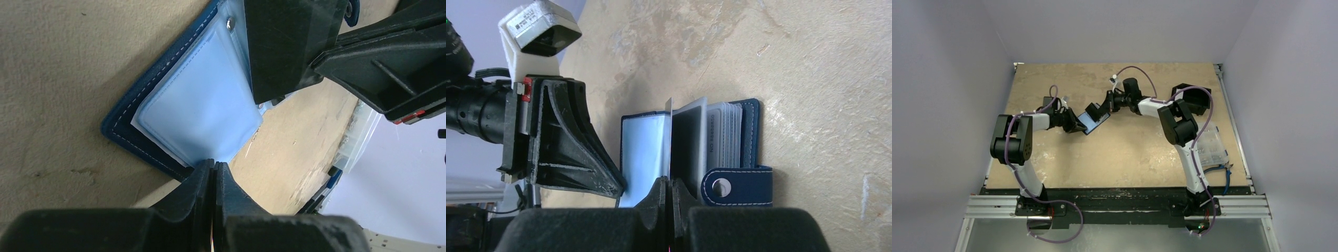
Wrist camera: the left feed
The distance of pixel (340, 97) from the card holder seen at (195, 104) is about 32 cm.
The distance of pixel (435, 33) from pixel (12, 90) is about 20 cm.
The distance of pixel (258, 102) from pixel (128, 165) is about 9 cm.
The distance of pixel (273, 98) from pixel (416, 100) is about 10 cm.
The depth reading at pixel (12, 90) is 7 cm.
